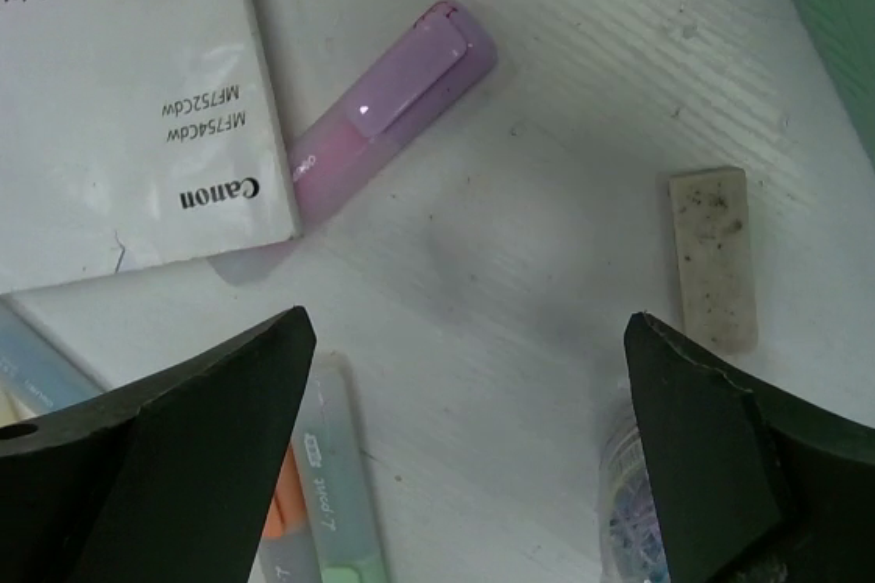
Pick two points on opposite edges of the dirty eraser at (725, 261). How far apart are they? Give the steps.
Actual size: about 2.0 cm
Edge pixels: (678, 265), (751, 259)
Size in the image = sqrt((751 - 678)^2 + (265 - 259)^2) = 73 px
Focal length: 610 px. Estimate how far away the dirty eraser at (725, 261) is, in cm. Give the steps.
Depth = focal length * actual size / size in the image = 610 * 2.0 / 73 = 16.7 cm
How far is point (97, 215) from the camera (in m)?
0.21
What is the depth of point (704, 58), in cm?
17.0
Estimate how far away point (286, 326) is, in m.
0.14
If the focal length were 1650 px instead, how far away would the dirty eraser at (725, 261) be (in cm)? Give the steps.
Depth = focal length * actual size / size in the image = 1650 * 2.0 / 73 = 45.2 cm
